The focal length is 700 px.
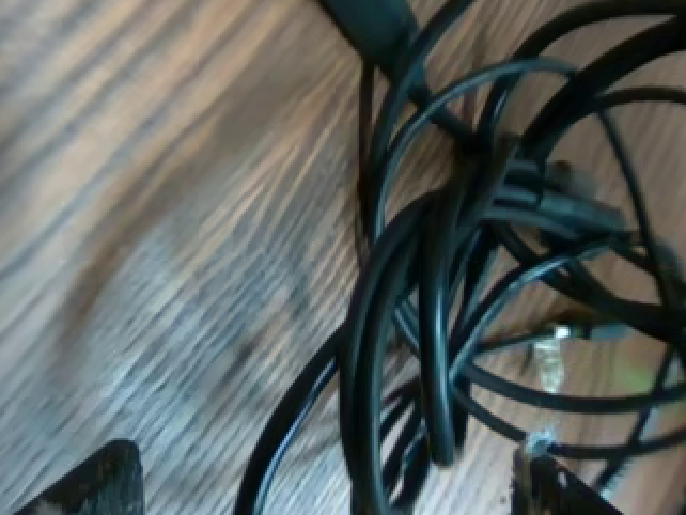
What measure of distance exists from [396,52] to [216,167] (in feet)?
0.164

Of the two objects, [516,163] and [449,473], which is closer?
[516,163]

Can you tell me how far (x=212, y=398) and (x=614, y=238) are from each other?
109 millimetres

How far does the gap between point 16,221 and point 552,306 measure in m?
0.170

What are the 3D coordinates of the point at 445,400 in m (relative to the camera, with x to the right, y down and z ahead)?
(0.018, 0.026, 0.126)

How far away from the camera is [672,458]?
32.2 centimetres

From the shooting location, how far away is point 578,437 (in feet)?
0.862

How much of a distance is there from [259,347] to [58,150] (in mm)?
63

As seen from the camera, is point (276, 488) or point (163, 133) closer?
point (163, 133)

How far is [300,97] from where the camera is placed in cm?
15.0

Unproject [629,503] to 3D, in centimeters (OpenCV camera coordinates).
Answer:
(12.4, 10.7, 30.5)

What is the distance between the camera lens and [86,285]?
13.0 centimetres

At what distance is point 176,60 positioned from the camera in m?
0.131

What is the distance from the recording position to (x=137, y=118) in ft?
0.423

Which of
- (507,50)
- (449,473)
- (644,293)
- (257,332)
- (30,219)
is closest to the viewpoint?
(30,219)

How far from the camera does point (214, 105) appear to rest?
0.138 meters

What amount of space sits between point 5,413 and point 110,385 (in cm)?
1.9

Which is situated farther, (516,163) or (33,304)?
(516,163)

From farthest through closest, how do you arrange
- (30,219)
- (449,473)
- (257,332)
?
(449,473) > (257,332) > (30,219)

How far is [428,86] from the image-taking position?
0.547ft

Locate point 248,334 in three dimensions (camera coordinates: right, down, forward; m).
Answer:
(-0.021, 0.017, 0.156)

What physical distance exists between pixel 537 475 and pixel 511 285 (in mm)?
97

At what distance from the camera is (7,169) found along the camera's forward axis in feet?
0.382
